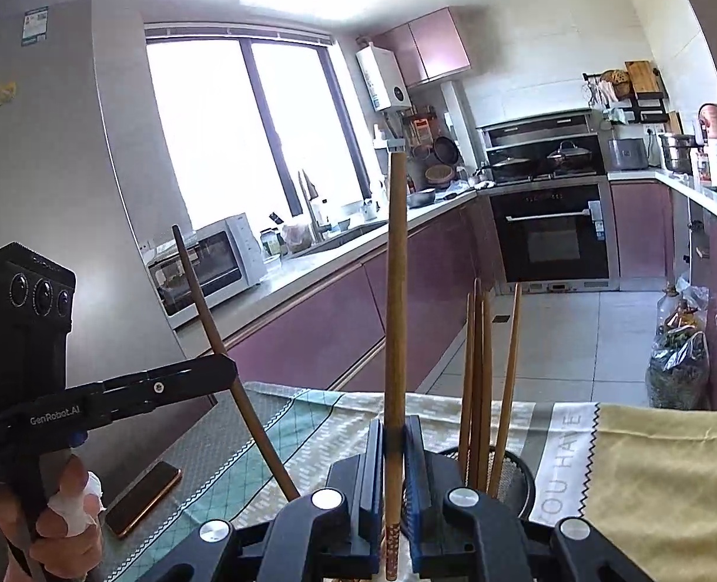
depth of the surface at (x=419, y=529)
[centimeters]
6.6 centimeters.
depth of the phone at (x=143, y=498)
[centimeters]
39.5 centimeters.
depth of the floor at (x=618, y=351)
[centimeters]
142.1 centimeters.
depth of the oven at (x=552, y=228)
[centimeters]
210.2 centimeters.
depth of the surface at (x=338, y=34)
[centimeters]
220.0 centimeters.
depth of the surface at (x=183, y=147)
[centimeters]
148.0 centimeters.
